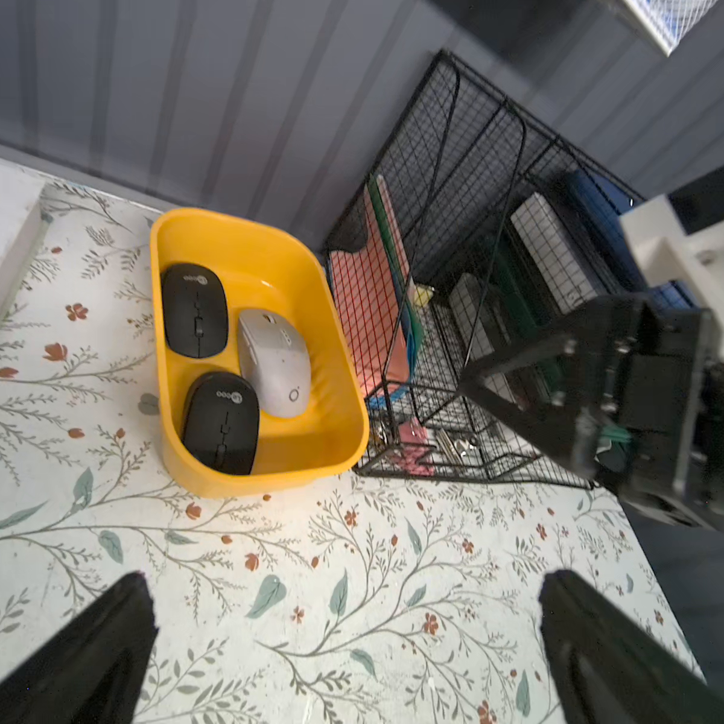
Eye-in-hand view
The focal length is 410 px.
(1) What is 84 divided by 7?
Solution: It's 12.
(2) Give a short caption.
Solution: Desk items on a floral tabletop
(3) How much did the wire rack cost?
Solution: Can't tell from a photo.
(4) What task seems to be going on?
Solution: A robot seems to be putting computer mice into a bin or taking them out.
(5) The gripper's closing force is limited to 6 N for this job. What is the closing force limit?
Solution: The closing force limit is 6 N.
(6) Looking at the picture, what's the actual width of the grey mouse at 273,359 in inches?
Solution: Around 2.4 in
